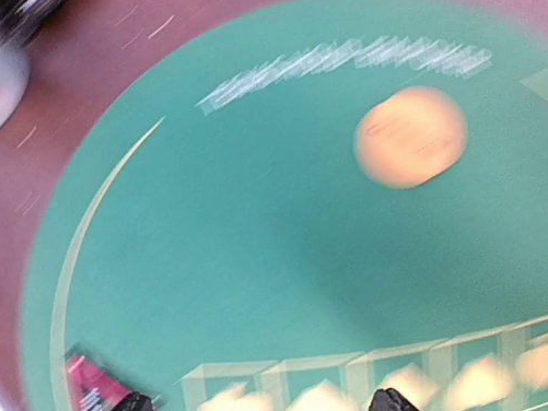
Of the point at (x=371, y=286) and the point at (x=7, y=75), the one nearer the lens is the point at (x=371, y=286).
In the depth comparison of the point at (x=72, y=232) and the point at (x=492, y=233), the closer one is the point at (x=492, y=233).
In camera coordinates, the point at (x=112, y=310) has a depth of 19.6 centimetres.
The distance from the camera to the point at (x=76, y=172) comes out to 21.2 centimetres.
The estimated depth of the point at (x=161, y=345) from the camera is 19.0 centimetres.
